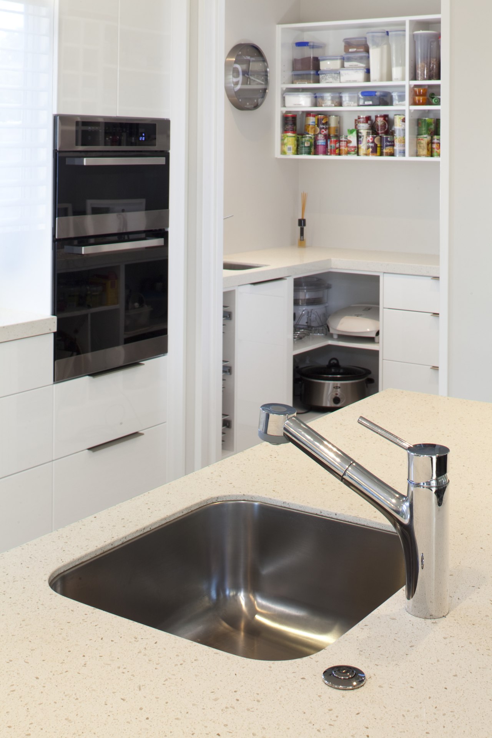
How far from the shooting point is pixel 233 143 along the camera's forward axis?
14.3ft

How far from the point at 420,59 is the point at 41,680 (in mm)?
4001

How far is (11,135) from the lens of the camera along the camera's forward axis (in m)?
2.47

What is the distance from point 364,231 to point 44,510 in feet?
9.51

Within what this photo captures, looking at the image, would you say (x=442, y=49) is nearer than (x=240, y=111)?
Yes

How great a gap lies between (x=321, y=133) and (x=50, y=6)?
7.81ft

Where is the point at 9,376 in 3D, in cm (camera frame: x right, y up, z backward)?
(-72, -2, -248)

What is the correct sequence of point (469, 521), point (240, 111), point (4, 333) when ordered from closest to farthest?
point (469, 521) < point (4, 333) < point (240, 111)

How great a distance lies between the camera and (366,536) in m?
1.19

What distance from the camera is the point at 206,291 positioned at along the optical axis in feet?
10.4

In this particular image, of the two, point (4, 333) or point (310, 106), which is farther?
point (310, 106)

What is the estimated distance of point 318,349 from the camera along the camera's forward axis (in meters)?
4.96

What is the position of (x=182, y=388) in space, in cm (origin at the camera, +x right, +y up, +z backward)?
(-25, -8, -319)

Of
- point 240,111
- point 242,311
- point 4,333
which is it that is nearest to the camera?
point 4,333

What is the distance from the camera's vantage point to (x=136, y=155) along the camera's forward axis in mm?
2857

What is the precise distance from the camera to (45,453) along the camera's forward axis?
2.63m

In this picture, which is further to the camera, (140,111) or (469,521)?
(140,111)

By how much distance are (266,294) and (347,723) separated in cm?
313

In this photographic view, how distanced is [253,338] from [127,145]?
48.2 inches

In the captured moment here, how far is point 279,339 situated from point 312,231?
4.44 feet

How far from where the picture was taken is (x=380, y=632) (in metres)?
0.90

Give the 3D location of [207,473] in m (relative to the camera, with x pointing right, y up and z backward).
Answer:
(-0.07, -0.18, -1.38)

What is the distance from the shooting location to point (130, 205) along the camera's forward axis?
112 inches
